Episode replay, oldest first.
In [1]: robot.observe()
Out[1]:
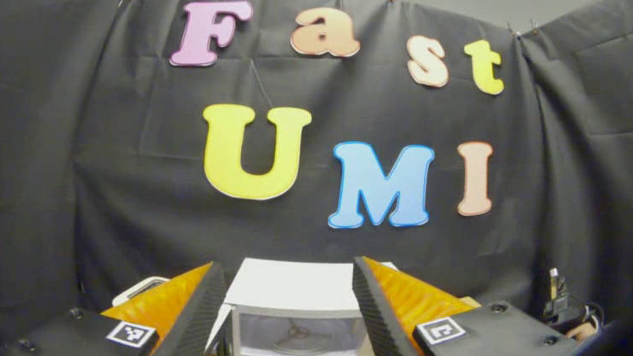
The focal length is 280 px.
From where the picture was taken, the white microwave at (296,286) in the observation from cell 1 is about 23.0 inches away.
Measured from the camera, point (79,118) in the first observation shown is 26.8 inches away.
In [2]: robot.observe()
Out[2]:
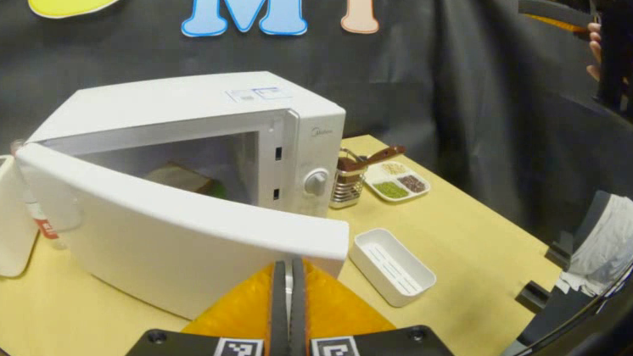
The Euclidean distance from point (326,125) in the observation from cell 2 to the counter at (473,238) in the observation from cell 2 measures 18.3 inches.
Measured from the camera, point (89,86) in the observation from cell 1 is 27.7 inches away.
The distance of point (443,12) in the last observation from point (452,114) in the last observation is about 19.1 inches.
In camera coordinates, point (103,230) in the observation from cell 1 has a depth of 28.5 inches.
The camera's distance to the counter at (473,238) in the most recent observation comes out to 21.4 inches.
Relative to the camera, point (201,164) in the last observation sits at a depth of 20.9 inches.
